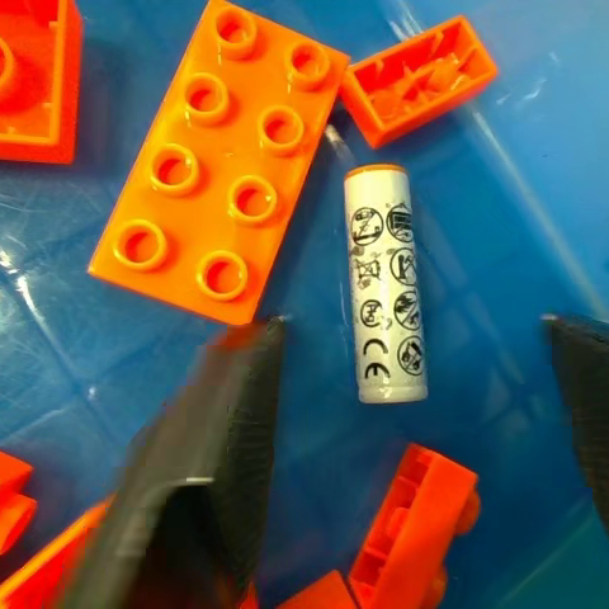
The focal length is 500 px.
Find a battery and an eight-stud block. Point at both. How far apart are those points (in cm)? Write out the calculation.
Battery: at (385, 284), depth ≈ 10.3 cm
Eight-stud block: at (218, 157), depth ≈ 9.3 cm
Offset across the image ≈ 3.9 cm
Depth offset = 10.3 − 9.3 = 1.0 cm
Total distance = √(offset across the image² + depth offset²) = √(3.9² + 1.0²) = 4.0 cm
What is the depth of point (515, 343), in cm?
11.7
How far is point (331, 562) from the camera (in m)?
0.10
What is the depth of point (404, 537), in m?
0.09
